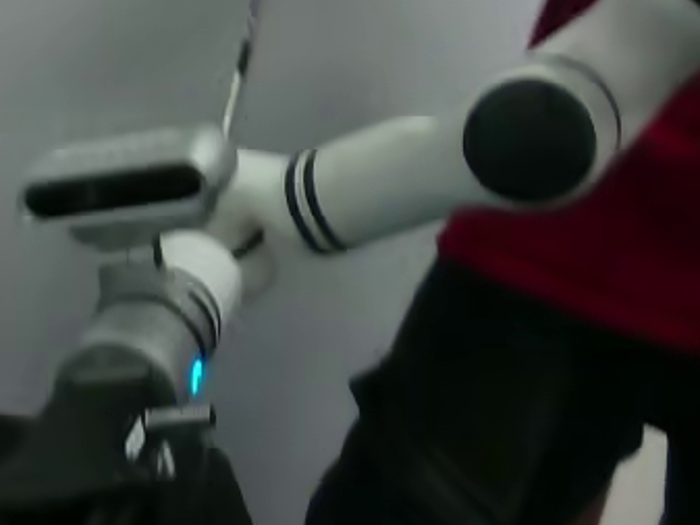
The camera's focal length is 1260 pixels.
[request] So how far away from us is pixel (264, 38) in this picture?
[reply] About 1.39 m
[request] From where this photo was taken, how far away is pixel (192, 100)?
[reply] About 1.38 m
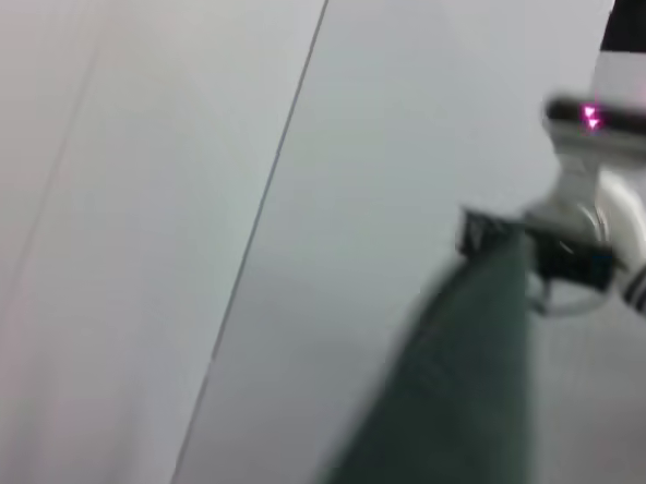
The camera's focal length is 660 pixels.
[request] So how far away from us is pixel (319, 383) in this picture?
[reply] About 0.87 m
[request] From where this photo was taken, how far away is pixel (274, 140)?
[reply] About 0.93 m
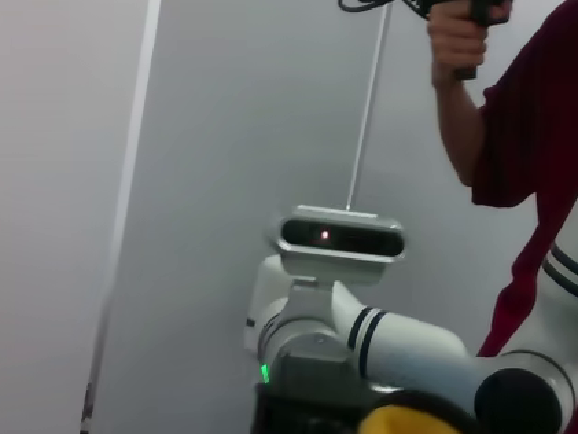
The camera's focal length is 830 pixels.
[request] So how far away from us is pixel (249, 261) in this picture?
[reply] About 1.41 m
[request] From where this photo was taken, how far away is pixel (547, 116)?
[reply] About 0.98 m
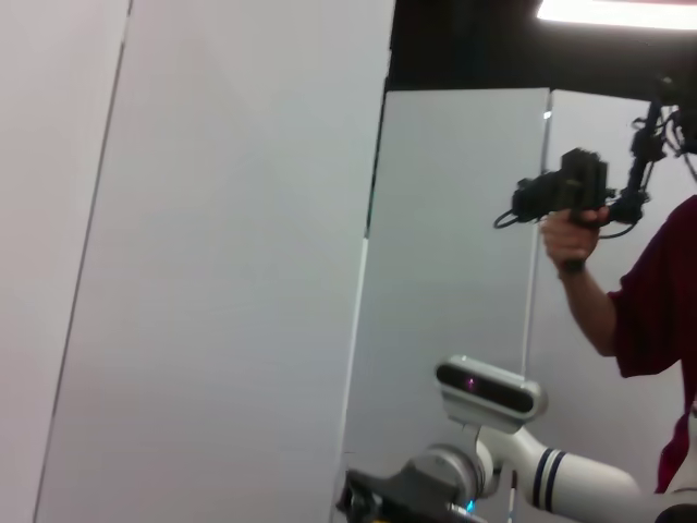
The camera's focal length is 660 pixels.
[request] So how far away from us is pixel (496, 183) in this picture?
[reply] About 1.49 m
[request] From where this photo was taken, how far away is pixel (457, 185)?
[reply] About 1.51 m
